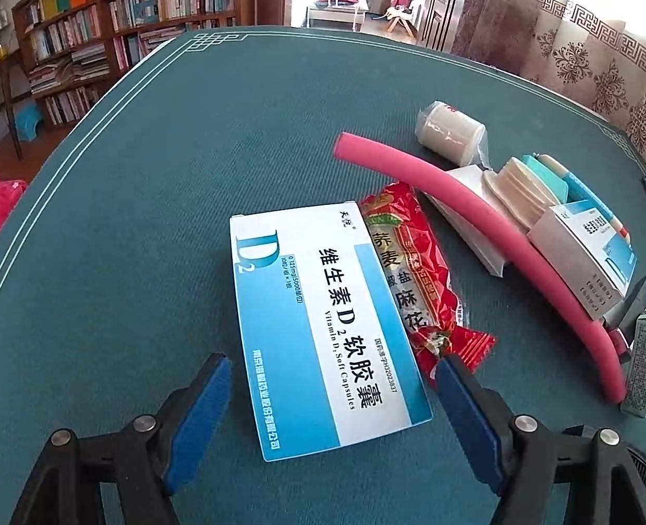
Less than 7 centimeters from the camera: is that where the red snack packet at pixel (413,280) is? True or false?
False
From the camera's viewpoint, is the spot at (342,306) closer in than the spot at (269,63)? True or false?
True
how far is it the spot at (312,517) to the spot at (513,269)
Roughly 17.7 centimeters in a straight line.
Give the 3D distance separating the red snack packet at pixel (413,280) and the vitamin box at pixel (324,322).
4.6 centimeters or so.
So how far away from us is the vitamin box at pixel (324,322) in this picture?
It's 12.5 centimeters away.
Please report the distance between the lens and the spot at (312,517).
About 10.1 centimeters.
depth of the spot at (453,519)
The depth is 10.0 centimeters.
